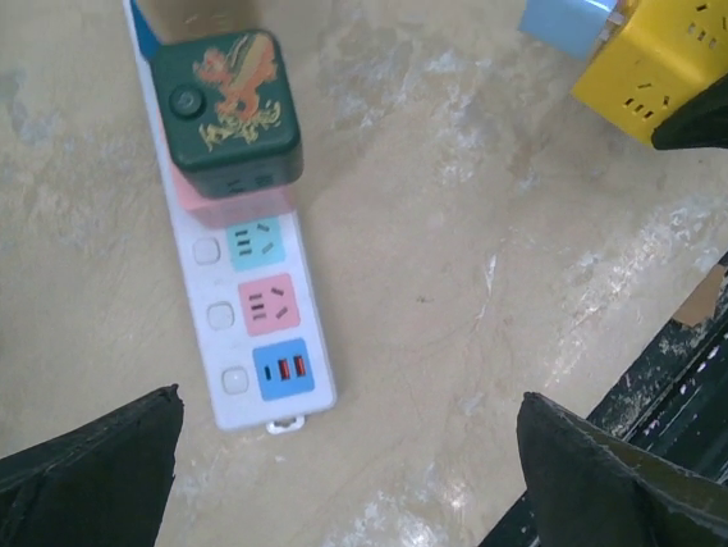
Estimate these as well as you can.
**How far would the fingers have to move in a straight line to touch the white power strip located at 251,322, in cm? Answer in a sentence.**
The Euclidean distance from the gripper fingertips to the white power strip located at 251,322 is 21.3 centimeters.

